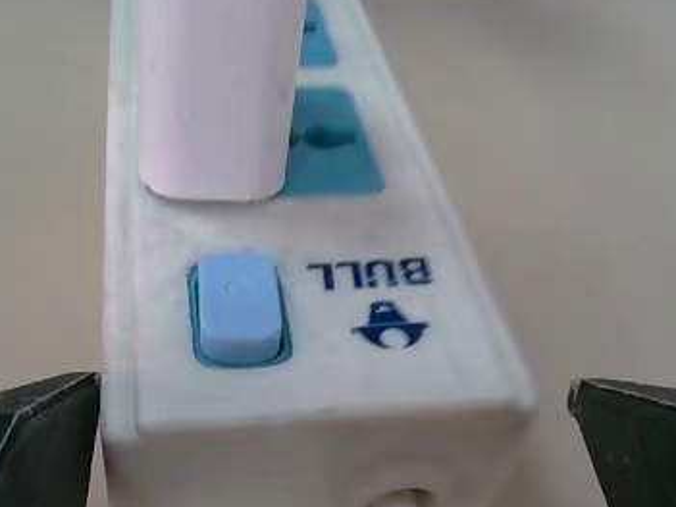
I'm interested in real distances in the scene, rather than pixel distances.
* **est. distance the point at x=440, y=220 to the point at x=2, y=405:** 6.7 centimetres
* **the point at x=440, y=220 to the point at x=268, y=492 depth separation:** 2.1 centimetres
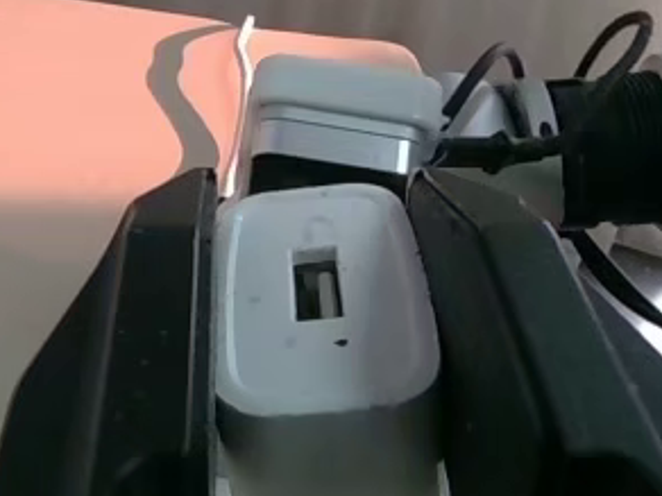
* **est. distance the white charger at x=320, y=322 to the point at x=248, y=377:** 0.9 centimetres
